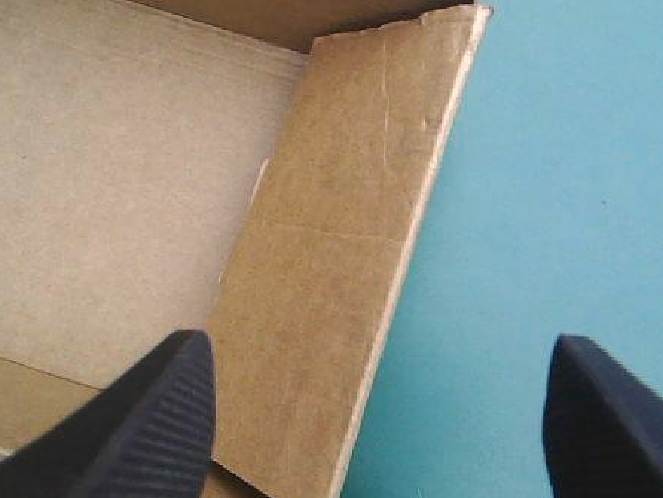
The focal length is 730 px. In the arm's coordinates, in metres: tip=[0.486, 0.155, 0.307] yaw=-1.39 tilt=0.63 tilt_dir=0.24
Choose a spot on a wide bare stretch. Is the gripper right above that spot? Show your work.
Wide bare stretch: at (656, 137)
Where the gripper would land: (389, 389)
Offset right in the picture ≈ 0.125 m
Offset up in the picture ≈ 0.118 m
Picture right, in the arm's axes = (cos(yaw), sin(yaw)) = (cos(-1.39), sin(-1.39)) = (0.180, -0.984)
Picture up, in the arm's axes = (-sin(yaw), cos(yaw)) = (0.984, 0.180)
Move = offset right × picture right + offset up × picture up = 0.125 × (0.180, -0.984) + 0.118 × (0.984, 0.180) = (0.139, -0.102) m
New position = tip + move = (0.486, 0.155) + (0.139, -0.102) = (0.625, 0.053) m
Distance to move = √(0.139² + (-0.102)²) = 0.172 m
Lined up (within 0.02 m)? 0.172 ≥ 0.02, so no
